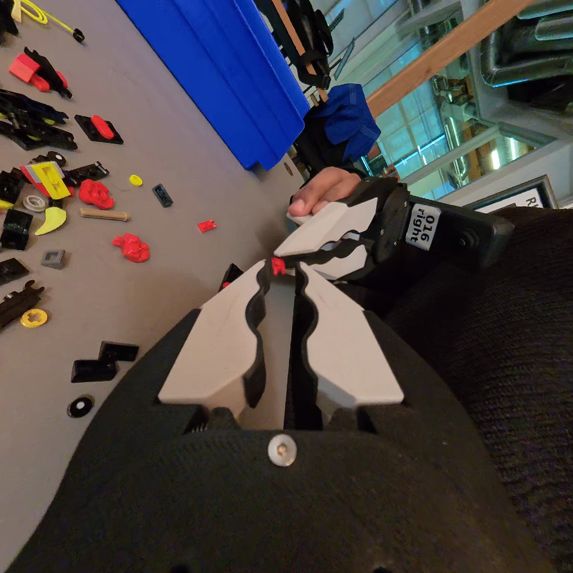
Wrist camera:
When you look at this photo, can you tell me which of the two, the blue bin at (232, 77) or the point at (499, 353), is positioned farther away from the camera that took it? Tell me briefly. I think the blue bin at (232, 77).
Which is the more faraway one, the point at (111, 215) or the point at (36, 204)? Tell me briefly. It would be the point at (111, 215).
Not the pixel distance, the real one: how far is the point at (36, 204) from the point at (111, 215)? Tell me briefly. About 3.3 cm.
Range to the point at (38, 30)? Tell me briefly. The depth is 16.3 cm.
